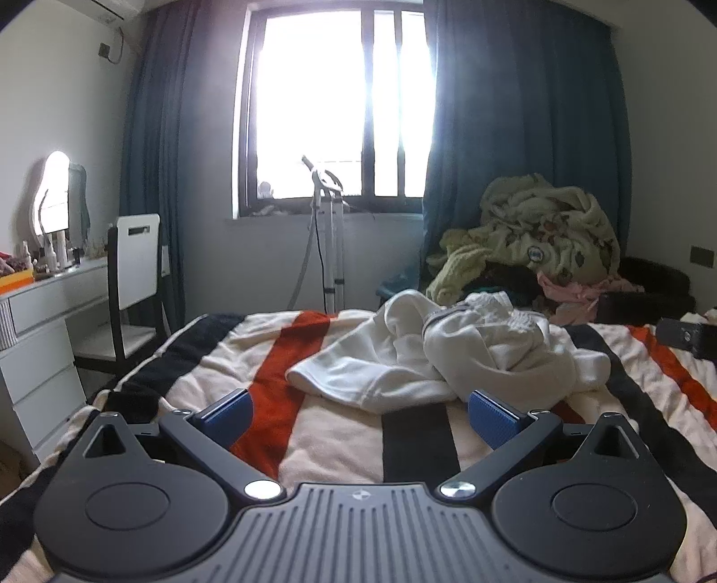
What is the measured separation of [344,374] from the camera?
501mm

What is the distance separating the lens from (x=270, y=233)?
1.80 meters

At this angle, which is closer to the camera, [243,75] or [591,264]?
[591,264]

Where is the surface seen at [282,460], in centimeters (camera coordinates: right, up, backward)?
(-8.9, -16.9, -35.1)

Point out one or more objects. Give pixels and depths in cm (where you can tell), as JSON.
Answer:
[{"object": "striped bed cover", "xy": [323, 444], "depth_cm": 37.8}, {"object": "white garment", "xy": [430, 354]}]

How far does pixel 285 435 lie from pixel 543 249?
4.634ft

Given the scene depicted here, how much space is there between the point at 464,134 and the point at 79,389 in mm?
2175

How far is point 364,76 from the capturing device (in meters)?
1.66

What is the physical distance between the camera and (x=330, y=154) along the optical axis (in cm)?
182.2

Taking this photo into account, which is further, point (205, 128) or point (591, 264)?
point (205, 128)

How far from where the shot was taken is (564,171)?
1.60 meters

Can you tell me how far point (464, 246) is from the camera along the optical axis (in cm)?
150.2

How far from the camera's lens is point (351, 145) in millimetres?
1804

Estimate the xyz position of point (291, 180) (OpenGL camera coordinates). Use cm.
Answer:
(-40.3, 78.1, -185.0)

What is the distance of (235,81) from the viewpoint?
1.58 meters

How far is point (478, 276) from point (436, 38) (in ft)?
4.70

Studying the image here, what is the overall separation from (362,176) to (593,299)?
1392 millimetres
